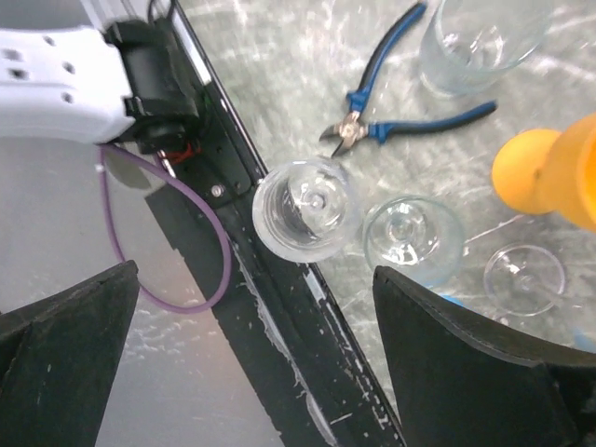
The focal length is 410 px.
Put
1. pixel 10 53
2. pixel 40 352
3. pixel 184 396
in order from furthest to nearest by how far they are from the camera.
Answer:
pixel 184 396
pixel 10 53
pixel 40 352

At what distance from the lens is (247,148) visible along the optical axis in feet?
1.334

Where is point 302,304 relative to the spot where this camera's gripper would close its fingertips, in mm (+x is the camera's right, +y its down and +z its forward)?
(20, 65, 271)

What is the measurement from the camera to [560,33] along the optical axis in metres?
0.362

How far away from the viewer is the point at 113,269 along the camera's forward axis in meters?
0.128

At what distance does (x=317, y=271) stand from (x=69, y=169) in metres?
0.299

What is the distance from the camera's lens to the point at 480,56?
1.196 feet

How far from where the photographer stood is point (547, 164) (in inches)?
10.92

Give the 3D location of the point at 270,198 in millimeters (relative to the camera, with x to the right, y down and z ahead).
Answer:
(-16, -14, 233)

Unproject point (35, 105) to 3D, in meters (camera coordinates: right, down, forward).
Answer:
(-0.148, -0.067, 0.216)

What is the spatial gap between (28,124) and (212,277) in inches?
9.40

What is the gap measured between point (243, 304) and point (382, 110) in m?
0.239

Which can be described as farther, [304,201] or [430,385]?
[304,201]

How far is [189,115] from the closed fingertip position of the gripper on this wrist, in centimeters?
19.2

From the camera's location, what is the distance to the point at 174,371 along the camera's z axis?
1.462 ft

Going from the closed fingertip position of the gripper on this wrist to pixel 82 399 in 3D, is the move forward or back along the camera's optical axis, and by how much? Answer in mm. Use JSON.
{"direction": "back", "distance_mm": 46}

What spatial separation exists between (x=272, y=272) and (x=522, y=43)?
294 mm

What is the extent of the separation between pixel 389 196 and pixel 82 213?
1.100ft

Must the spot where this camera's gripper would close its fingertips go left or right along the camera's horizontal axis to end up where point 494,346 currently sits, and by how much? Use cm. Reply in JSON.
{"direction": "right", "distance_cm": 5.3}

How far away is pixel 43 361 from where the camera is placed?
8.4 centimetres

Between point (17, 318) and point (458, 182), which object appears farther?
point (458, 182)

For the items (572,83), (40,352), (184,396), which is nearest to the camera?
(40,352)

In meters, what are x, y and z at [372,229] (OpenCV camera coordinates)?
(0.072, 0.006, 0.399)

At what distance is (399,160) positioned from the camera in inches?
15.41

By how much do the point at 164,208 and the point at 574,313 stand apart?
16.12 inches

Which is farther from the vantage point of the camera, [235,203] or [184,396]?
[184,396]

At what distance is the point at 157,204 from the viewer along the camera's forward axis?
424mm
